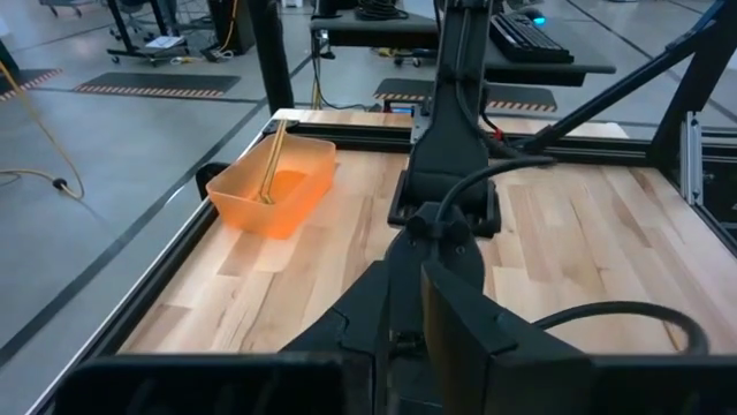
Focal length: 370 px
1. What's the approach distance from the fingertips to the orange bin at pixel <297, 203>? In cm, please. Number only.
40.3
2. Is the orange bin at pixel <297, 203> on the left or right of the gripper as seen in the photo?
left
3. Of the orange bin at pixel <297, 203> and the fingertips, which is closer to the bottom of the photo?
the fingertips
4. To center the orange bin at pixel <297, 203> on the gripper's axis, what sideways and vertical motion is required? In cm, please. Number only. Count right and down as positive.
(-11.6, 11.5)
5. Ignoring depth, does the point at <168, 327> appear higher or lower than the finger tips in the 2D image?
lower
